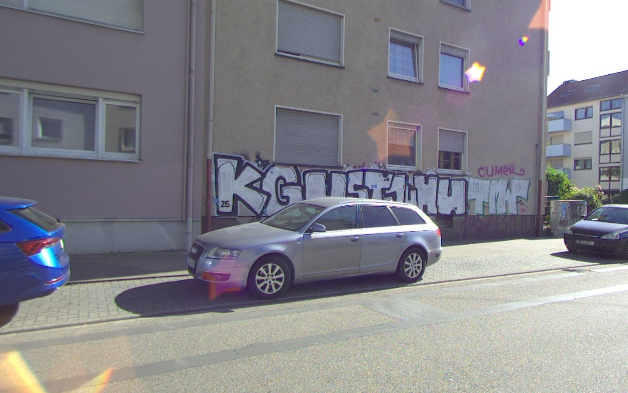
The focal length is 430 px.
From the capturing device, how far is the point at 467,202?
578 inches

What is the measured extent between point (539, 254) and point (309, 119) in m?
7.17

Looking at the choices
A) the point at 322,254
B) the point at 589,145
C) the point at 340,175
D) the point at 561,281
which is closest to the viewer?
the point at 322,254

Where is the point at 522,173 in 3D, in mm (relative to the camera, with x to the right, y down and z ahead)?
(8049, -853, 16086)

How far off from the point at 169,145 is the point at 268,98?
9.20 feet

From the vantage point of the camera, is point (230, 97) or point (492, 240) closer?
point (230, 97)

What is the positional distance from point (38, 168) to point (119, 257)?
2.35m

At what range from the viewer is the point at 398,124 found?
44.0 ft

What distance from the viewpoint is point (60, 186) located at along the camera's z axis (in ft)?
29.3

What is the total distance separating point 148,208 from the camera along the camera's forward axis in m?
9.73

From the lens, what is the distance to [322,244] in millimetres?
6851

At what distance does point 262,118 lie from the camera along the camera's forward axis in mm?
11057

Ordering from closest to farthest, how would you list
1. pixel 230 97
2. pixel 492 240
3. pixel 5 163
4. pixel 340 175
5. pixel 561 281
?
pixel 561 281
pixel 5 163
pixel 230 97
pixel 340 175
pixel 492 240

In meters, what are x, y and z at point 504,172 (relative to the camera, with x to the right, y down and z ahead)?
(7.14, -0.85, 15.63)

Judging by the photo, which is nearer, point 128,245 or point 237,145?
point 128,245

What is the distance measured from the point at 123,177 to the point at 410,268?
21.1 feet

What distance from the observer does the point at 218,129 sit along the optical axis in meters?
10.5

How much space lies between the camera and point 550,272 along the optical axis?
8.68 m

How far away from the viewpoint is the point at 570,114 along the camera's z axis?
47.9 meters

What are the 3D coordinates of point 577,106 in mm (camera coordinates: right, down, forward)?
(30149, -9948, 47533)

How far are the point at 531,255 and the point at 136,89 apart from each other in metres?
10.4

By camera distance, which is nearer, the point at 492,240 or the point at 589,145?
the point at 492,240

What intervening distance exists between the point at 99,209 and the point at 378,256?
602 cm
